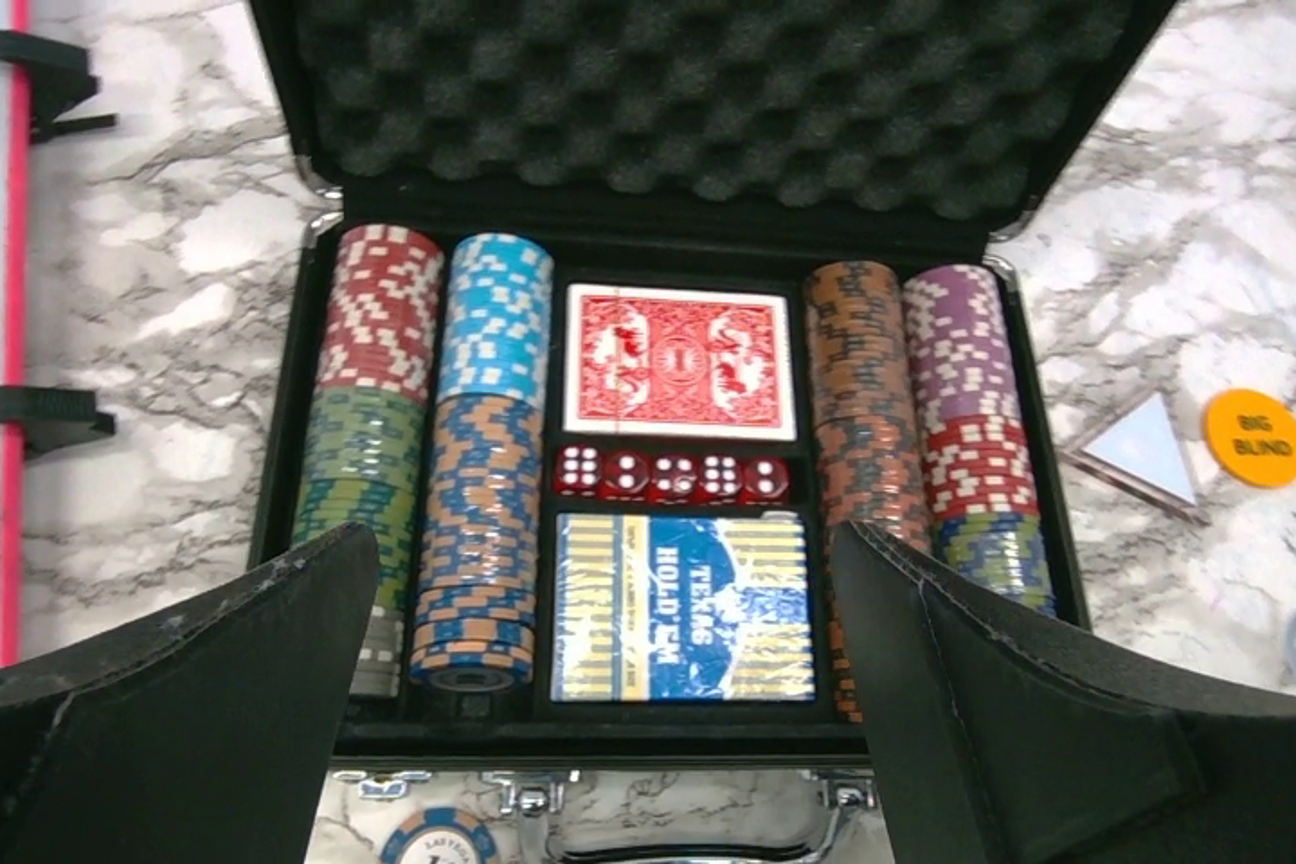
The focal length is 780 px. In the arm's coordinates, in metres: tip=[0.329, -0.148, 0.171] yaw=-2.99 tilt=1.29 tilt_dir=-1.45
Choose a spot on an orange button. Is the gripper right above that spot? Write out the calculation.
Orange button: at (1257, 440)
Going straight down, the gripper lands at: (575, 647)
Gap right in the image ≈ 0.313 m
Gap up in the image ≈ 0.102 m
Image right, in the arm's axes = (cos(yaw), sin(yaw)) = (cos(-2.99), sin(-2.99)) = (-0.989, -0.151)
Image up, in the arm's axes = (-sin(yaw), cos(yaw)) = (0.151, -0.989)
Move = gap right × image right + gap up × image up = 0.313 × (-0.989, -0.151) + 0.102 × (0.151, -0.989) = (-0.294, -0.148) m
Target = tip + move = (0.329, -0.148) + (-0.294, -0.148) = (0.035, -0.296) m
Distance to move = √((-0.294)² + (-0.148)²) = 0.329 m
Lined up (within 0.02 m)? 0.329 ≥ 0.02, so no
